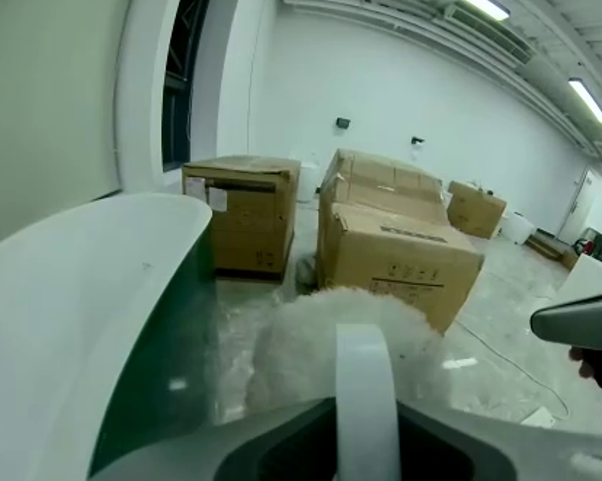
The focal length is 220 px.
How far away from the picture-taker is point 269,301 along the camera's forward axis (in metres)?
0.962

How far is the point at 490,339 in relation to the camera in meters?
0.750

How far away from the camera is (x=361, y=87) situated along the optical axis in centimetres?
247.9

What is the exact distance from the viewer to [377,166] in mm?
956

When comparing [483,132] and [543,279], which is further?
[483,132]

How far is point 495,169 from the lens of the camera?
261.9 cm

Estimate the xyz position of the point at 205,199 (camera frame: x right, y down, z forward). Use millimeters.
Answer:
(-389, -173, 922)

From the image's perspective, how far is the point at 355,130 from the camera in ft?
8.820

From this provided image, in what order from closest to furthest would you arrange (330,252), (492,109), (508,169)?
1. (330,252)
2. (492,109)
3. (508,169)

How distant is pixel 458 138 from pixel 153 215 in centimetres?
349.4

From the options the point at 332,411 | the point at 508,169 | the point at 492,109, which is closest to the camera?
the point at 332,411

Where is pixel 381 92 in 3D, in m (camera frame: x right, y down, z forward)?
(0.890, -1.890, 2.474)

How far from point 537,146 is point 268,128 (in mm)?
4117

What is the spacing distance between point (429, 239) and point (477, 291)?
99.1 centimetres

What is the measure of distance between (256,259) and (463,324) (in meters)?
1.074

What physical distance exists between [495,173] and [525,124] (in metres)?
0.993

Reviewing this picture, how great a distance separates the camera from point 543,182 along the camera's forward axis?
99.44 inches

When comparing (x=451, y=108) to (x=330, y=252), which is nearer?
(x=330, y=252)

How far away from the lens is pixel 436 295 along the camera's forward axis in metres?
0.658

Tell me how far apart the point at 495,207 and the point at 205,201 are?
10.413 feet

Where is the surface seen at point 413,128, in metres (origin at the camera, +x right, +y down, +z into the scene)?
(1.383, -1.544, 2.603)

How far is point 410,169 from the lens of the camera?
976 mm

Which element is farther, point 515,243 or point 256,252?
point 515,243
